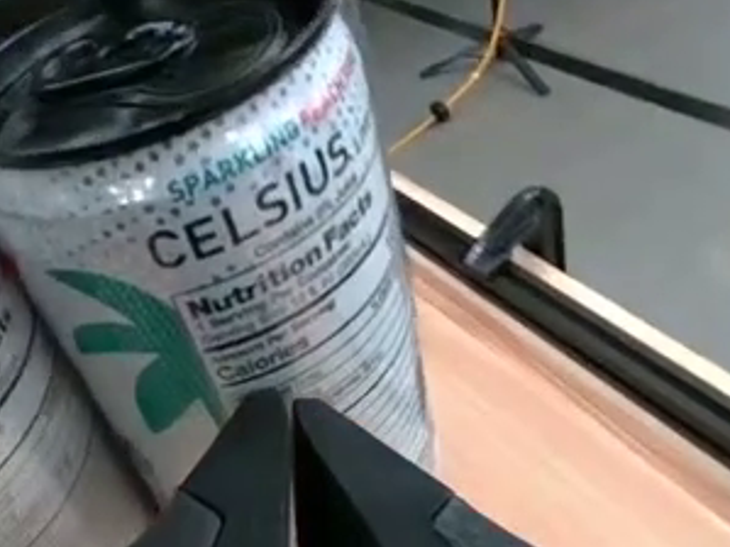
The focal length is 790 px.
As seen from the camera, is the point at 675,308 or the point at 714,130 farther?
the point at 714,130

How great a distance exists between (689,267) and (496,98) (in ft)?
2.569

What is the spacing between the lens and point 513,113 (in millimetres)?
2143

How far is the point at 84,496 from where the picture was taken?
0.374 feet

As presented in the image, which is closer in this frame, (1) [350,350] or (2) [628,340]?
(1) [350,350]

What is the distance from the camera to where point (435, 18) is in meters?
2.638

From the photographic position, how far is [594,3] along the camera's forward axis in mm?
2483

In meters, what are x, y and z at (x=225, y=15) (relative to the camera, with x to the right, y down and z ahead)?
(-0.020, -0.036, 0.111)

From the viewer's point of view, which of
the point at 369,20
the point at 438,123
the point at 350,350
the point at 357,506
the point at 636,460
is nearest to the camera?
the point at 357,506

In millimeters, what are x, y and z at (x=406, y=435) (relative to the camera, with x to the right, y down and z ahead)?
(6, 26, 132)

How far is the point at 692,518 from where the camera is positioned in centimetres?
36.6

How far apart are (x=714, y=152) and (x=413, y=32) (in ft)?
3.519

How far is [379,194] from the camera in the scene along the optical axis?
113mm

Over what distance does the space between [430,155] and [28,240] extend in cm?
201.5

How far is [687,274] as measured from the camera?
1621 millimetres

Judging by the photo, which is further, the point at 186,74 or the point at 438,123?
the point at 438,123

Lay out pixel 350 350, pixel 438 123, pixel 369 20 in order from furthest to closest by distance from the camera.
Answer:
1. pixel 369 20
2. pixel 438 123
3. pixel 350 350

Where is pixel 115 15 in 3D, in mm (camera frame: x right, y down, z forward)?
(-38, -39, 115)

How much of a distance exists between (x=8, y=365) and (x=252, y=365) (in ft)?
0.106

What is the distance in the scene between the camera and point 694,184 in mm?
1808

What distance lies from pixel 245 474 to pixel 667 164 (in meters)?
1.931

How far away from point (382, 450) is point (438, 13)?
8.945 feet

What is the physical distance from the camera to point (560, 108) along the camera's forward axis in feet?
6.948
